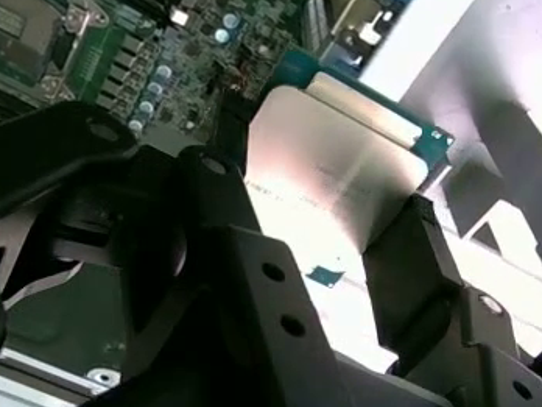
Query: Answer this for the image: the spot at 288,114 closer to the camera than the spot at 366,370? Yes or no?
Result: No
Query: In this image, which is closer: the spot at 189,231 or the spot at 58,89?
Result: The spot at 189,231
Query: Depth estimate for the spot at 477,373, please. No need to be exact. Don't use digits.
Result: Ten centimetres
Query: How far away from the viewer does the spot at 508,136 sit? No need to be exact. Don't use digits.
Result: Thirty-eight centimetres
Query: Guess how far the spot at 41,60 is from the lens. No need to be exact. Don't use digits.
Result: Thirty-six centimetres
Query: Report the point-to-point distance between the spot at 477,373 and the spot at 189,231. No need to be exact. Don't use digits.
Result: Five centimetres
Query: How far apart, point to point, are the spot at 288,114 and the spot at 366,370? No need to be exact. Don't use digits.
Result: Eight centimetres
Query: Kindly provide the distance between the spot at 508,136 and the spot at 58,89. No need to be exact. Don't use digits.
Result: Twenty-eight centimetres
